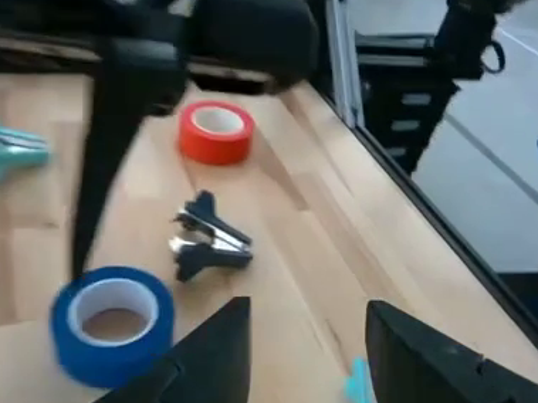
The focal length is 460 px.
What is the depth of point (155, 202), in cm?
33.2
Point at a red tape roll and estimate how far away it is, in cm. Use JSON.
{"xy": [215, 122], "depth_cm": 39.2}
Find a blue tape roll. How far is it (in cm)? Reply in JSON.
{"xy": [98, 361], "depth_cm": 21.3}
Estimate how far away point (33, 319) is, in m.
0.24
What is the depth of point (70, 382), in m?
0.23
